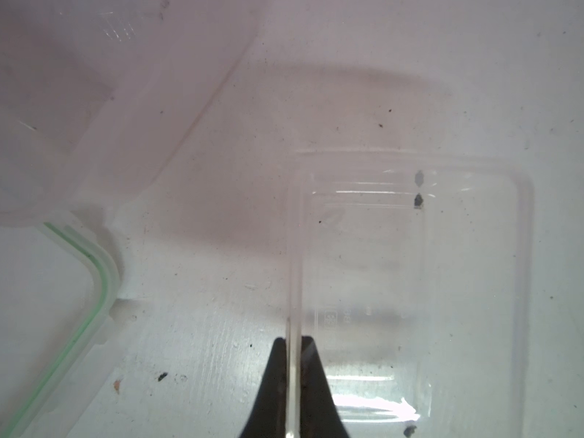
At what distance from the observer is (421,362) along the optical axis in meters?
0.157

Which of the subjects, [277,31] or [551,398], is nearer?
[277,31]

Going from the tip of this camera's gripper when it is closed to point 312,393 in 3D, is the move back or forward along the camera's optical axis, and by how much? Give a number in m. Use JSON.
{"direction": "back", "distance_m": 0.028}

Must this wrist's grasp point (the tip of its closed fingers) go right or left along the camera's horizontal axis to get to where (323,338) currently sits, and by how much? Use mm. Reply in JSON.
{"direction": "right", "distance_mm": 20}

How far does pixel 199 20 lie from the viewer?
0.136 m

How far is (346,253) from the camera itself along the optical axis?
5.90 inches

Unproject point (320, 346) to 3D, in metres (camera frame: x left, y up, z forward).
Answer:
(-0.018, -0.073, 0.151)

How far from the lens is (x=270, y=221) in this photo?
0.146 metres

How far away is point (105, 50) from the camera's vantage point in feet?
0.440

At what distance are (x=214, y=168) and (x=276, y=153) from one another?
1.45 inches

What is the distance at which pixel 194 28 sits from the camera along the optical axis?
0.136 m

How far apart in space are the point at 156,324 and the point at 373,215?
144mm

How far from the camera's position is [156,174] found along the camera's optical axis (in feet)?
0.459

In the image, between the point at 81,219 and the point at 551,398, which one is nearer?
the point at 81,219

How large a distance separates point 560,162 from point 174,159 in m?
0.238

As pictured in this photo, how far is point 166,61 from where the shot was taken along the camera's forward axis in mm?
136

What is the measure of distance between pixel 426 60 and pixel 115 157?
19.0 centimetres

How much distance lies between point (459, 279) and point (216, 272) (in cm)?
15.1

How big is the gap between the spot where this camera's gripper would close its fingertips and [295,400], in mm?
14

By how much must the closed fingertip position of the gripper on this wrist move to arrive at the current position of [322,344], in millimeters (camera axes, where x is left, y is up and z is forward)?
(-20, -23, 55)

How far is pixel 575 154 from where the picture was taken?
156 mm

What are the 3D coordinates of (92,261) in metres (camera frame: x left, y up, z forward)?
(0.115, -0.023, 0.140)

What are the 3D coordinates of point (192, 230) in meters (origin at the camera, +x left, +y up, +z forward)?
(0.059, -0.007, 0.144)

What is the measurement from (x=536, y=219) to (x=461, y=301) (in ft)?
0.224

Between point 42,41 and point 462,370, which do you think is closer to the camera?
point 42,41
